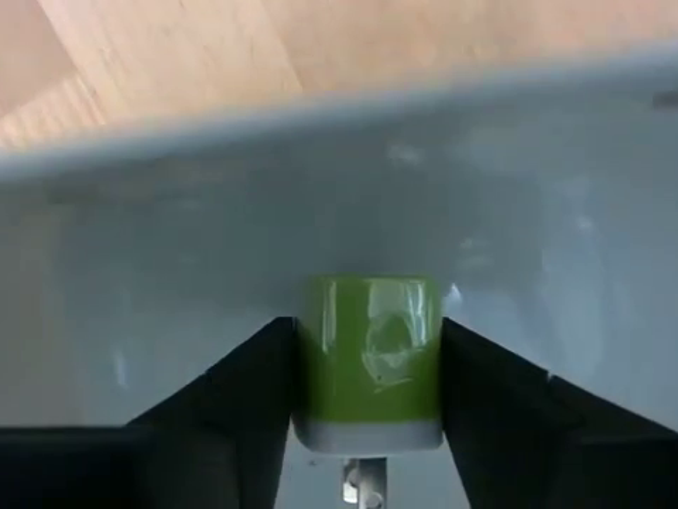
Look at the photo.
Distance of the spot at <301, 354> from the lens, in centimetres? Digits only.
9.1
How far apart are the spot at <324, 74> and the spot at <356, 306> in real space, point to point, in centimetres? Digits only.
5.6
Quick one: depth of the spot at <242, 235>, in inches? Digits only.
4.5
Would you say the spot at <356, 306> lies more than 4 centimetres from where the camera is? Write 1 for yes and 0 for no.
1
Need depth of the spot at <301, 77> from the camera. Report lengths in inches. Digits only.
4.2
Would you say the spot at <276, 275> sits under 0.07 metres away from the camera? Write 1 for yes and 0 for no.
0
